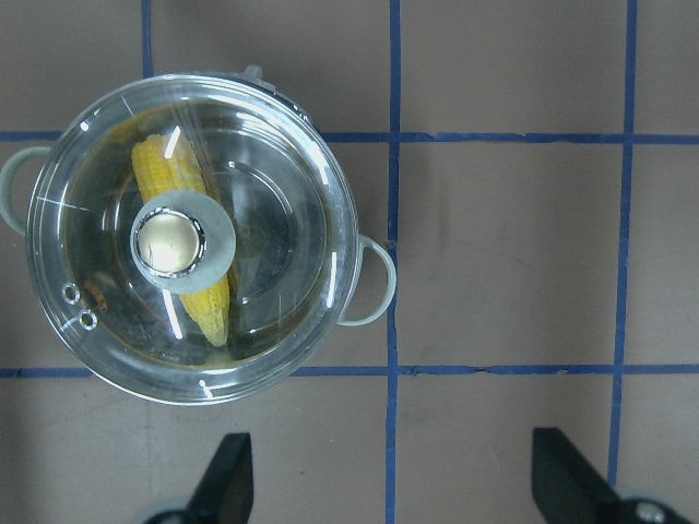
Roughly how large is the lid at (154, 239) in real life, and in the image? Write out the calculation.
True size: about 24.2 cm
Edge pixels: (27, 239), (356, 239)
Size in pixels = 356 - 27 = 329 px
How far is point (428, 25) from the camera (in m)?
0.496
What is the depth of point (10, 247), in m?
0.505
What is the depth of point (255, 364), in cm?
39.3
